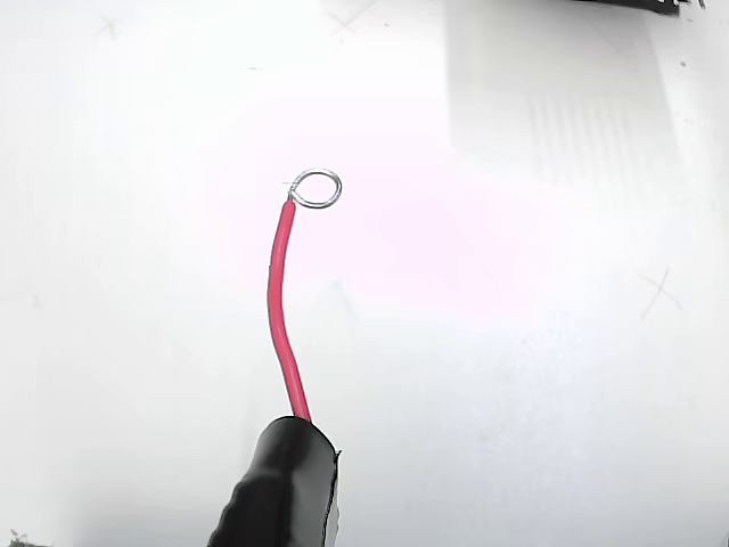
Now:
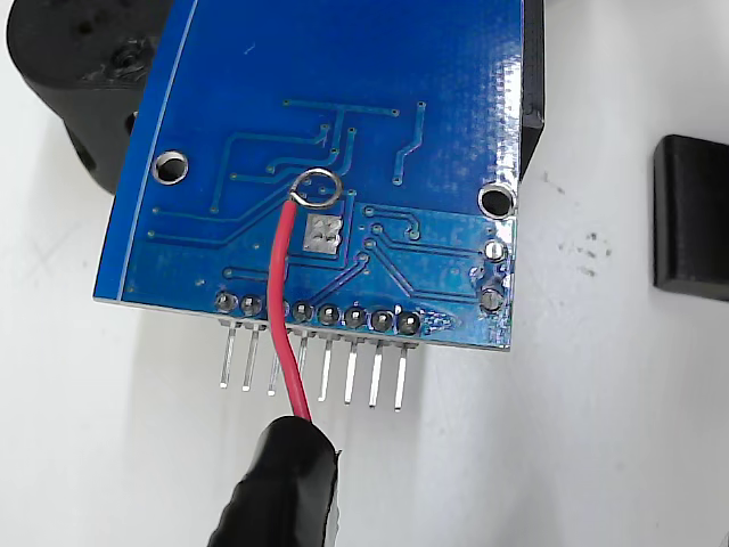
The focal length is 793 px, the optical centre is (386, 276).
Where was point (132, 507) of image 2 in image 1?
[464, 180]
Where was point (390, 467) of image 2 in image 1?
[658, 140]
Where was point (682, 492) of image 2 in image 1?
out of view
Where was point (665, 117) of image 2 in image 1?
out of view
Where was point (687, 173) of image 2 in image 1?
out of view
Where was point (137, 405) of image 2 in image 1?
[456, 108]
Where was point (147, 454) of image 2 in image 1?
[471, 140]
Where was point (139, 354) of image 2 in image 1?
[451, 76]
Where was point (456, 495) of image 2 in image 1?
[706, 158]
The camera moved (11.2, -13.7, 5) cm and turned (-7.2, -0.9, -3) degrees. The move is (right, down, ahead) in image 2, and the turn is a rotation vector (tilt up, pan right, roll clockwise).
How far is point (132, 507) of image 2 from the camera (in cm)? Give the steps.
Same point in image 1: (464, 180)
Lens distortion: too large to triangulate
Depth ≈ 22.0 cm
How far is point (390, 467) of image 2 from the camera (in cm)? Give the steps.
Same point in image 1: (658, 140)
Lens distortion: too large to triangulate
Depth ≈ 22.3 cm
